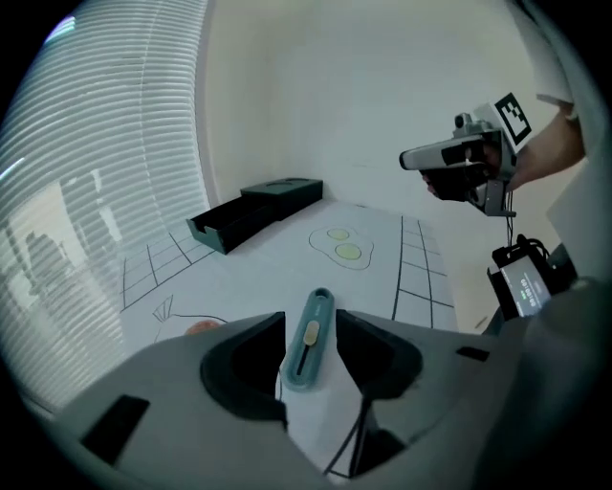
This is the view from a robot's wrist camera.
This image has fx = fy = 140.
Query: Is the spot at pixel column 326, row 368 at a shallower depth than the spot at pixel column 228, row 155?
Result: Yes
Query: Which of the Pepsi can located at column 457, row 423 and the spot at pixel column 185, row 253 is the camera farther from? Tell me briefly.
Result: I don't see any Pepsi can in this image.
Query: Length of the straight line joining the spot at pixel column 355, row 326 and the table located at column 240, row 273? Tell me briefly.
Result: Approximately 184 millimetres.
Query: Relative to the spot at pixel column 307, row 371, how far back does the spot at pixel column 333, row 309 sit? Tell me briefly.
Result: 57 millimetres more distance.
